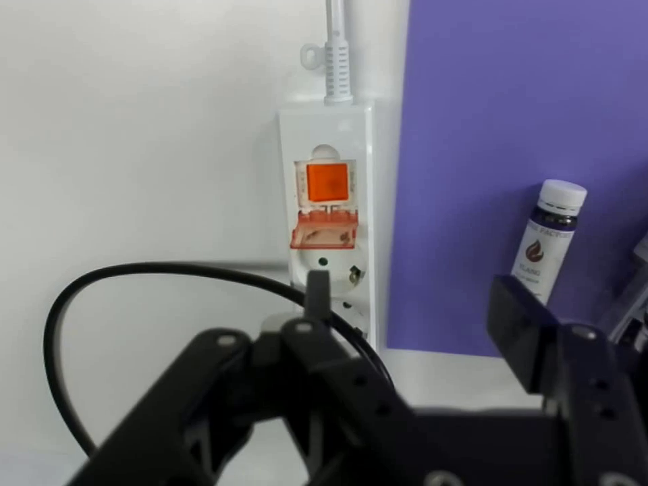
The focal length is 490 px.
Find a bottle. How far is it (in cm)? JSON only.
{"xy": [553, 221], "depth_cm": 26.5}
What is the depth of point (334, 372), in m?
0.098
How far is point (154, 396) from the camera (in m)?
0.097
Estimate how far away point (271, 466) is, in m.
0.394
